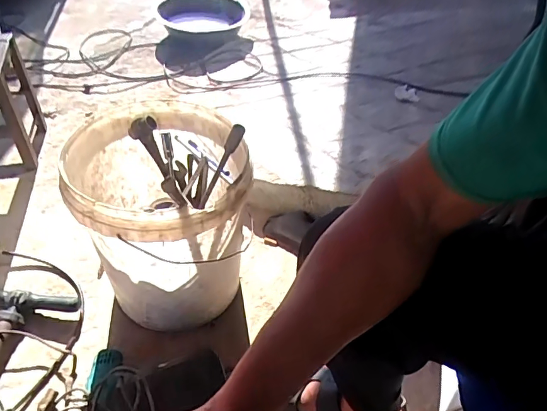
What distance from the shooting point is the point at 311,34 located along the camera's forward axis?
1.873 meters

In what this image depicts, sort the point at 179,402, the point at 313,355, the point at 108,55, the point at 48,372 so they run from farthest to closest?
the point at 108,55 → the point at 48,372 → the point at 179,402 → the point at 313,355

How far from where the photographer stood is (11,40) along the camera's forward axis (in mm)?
1151

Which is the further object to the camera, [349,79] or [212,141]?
[349,79]

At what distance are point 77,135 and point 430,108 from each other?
920 millimetres

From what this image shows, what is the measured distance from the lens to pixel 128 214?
2.044 feet

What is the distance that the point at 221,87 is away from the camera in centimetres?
143.7

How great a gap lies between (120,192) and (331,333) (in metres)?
0.659

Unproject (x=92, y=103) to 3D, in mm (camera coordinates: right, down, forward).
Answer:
(-580, -329, 1416)

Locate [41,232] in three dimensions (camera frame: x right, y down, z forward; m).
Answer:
(-0.572, 0.068, 1.086)

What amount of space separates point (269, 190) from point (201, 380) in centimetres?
46.1

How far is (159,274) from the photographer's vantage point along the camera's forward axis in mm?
719

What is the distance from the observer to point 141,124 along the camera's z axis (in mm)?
810

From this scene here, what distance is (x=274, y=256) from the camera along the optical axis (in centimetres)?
101.6

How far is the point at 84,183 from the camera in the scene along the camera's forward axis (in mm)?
783

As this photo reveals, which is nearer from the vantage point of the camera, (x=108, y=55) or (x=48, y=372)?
(x=48, y=372)

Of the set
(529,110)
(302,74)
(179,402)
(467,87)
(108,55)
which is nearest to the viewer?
(529,110)

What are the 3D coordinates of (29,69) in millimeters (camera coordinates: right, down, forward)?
(-888, -497, 1607)

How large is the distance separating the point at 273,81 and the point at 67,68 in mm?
790

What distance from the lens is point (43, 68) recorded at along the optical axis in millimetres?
1623

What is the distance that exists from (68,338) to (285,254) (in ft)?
1.565

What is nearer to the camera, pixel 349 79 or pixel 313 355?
pixel 313 355

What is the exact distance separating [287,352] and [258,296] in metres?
0.596
